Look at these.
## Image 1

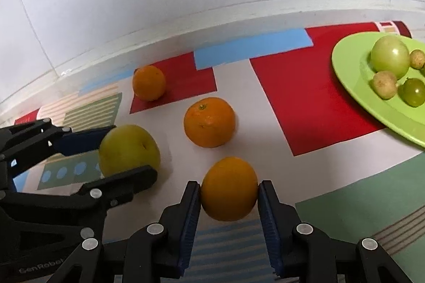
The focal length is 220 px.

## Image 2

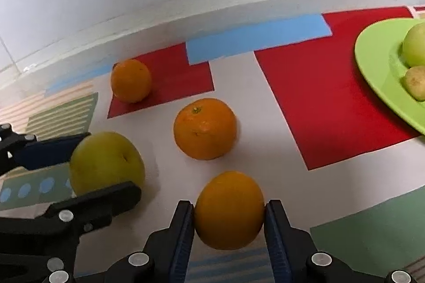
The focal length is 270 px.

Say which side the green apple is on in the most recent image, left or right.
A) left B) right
A) left

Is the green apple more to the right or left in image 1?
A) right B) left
B) left

